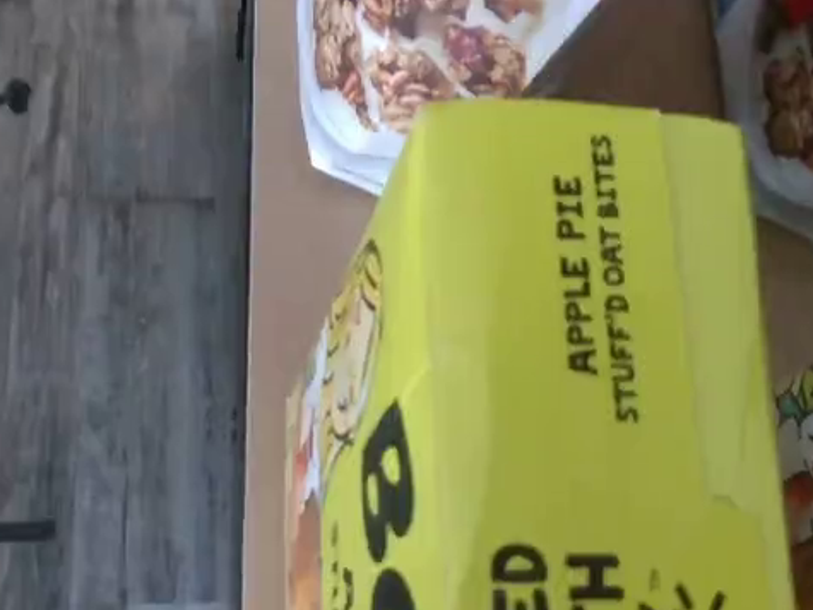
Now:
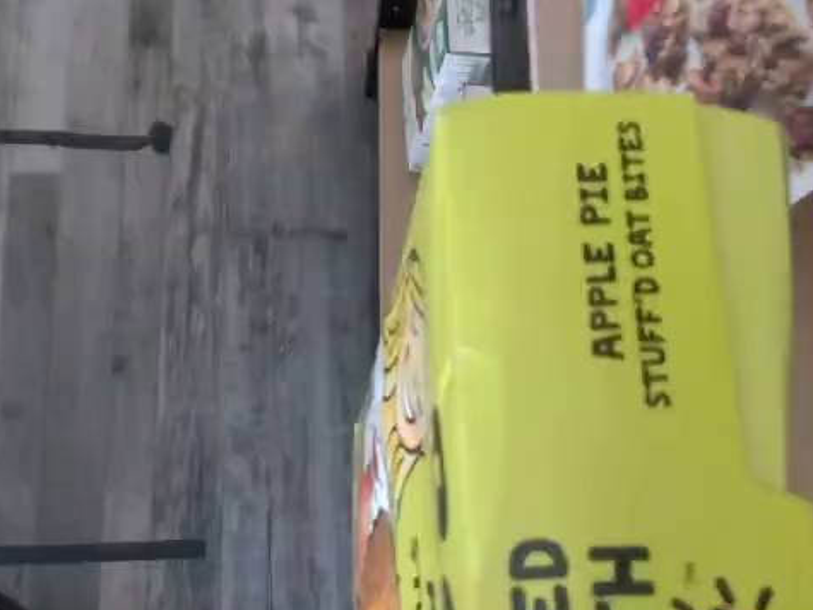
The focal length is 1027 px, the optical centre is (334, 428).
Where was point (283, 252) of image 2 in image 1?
[146, 219]
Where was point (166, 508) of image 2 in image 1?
[14, 486]
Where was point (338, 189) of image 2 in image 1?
[205, 154]
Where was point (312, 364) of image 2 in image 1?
[174, 336]
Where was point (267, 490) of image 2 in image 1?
[123, 468]
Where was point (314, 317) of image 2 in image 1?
[177, 288]
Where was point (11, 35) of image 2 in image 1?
out of view
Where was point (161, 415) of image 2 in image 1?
[11, 389]
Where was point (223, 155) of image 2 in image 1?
[84, 115]
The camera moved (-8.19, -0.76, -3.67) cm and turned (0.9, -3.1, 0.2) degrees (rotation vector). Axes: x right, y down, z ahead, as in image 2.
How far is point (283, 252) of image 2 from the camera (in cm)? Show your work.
Same point in image 1: (146, 219)
Lens distortion: small
Without the rotation = (146, 219) rotated by (-0.9, 3.1, -0.2) degrees = (203, 238)
Parallax in x = 203 - 283 = -80 px
Pixels from centre = 203 - 334 = -131 px
Depth = (focal length × move right - pixels from centre × move ahead) / parallax = (1027 × (-8.19) - (-131) × (-3.67)) / (-80) = (-8411.13 - 480.77) / (-80) = -8891.9 / (-80) = 111.1 cm
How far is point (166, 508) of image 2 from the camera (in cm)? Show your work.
Same point in image 1: (14, 486)
Lens distortion: small
Without the rotation = (14, 486) rotated by (-0.9, 3.1, -0.2) degrees = (74, 502)
Parallax in x = 74 - 166 = -92 px
Pixels from centre = 74 - 334 = -260 px
Depth = (focal length × move right - pixels from centre × move ahead) / parallax = (1027 × (-8.19) - (-260) × (-3.67)) / (-92) = (-8411.13 - 954.2) / (-92) = -9365.33 / (-92) = 101.8 cm
